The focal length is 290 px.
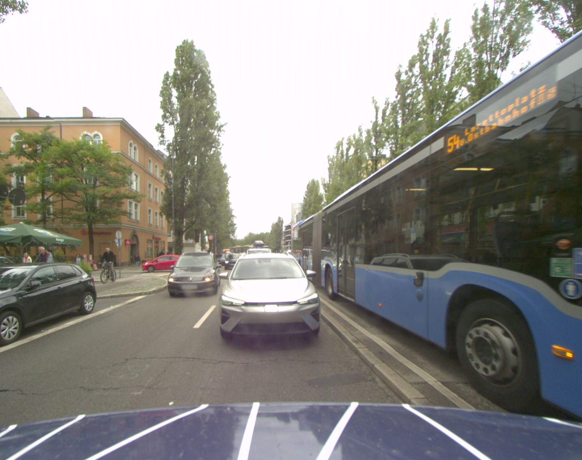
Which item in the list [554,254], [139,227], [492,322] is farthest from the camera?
[139,227]

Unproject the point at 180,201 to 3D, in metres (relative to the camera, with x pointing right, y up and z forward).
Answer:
(-12.88, 3.27, 32.66)

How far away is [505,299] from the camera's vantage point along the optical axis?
2.53 metres

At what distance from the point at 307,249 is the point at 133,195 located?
2481 centimetres

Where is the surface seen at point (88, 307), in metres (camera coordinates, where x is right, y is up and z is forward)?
(-5.43, -2.06, 7.00)

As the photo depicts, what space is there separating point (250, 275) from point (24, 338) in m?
4.99

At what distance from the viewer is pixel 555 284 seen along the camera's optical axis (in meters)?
2.71

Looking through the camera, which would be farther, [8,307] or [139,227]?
[139,227]

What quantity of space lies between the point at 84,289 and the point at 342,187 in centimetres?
5540

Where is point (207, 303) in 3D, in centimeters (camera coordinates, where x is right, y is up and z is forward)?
(-286, -247, 935)

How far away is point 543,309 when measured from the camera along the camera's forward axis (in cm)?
221

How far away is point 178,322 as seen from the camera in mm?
6788

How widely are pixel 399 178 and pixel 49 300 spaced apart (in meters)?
7.20

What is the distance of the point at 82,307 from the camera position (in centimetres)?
672

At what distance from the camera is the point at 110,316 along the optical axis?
735 centimetres

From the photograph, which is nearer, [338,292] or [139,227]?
[338,292]

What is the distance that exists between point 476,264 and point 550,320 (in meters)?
0.96

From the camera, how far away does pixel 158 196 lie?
44216 millimetres

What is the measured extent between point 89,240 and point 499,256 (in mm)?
37604

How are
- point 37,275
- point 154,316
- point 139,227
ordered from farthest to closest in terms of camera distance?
point 139,227
point 154,316
point 37,275

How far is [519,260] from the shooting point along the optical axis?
2489mm

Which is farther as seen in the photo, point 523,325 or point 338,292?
point 338,292

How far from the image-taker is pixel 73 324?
643cm
